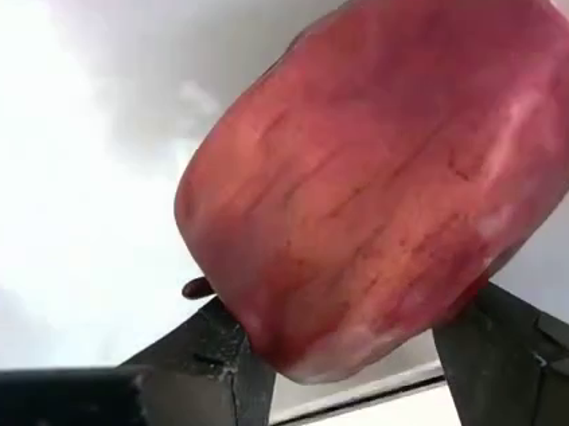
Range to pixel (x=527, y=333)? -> 6.5 centimetres.
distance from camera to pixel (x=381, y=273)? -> 6.4 centimetres.
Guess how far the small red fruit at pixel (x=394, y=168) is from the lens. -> 6.4 centimetres.
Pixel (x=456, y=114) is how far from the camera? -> 6.1 centimetres.
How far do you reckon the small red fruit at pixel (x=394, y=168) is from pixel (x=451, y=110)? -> 1.2 centimetres.
